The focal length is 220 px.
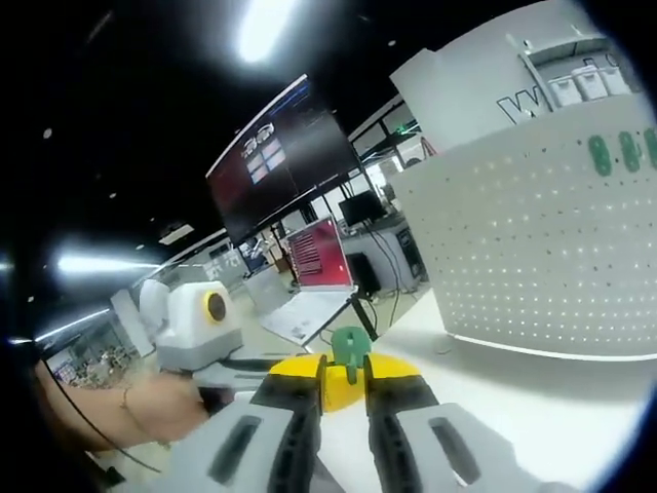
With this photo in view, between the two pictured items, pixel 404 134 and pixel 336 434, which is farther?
pixel 404 134

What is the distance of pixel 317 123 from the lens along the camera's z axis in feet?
1.678

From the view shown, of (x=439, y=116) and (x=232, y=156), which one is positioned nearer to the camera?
(x=232, y=156)

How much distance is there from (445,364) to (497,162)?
378mm

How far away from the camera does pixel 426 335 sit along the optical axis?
48.4 centimetres

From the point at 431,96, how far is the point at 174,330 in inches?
119.36

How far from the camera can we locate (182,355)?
0.109 metres

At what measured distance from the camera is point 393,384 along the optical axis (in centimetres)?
7.6

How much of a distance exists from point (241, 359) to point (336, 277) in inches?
22.48

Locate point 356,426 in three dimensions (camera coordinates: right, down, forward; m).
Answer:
(0.029, 0.327, 0.311)

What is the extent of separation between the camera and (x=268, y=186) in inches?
25.47

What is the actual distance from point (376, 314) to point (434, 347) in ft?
6.646

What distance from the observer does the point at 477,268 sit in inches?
11.96

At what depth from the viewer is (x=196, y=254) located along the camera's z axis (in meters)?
4.663

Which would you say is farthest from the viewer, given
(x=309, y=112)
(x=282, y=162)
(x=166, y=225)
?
(x=166, y=225)

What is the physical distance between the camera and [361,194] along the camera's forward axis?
10.142 feet

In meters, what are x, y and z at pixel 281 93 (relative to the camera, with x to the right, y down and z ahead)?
(-0.181, -0.482, 0.513)
